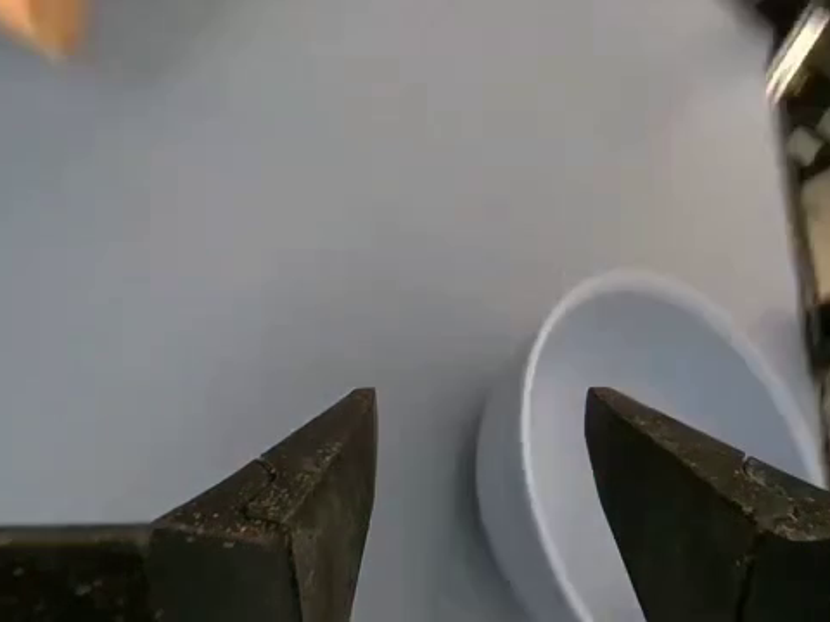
What direction, left or right, puts the gripper in line with the bowl at pixel [652, 355]?
right
The bowl at pixel [652, 355]: how far in front of the fingers, along the direction the hand points?
roughly 5.7 inches
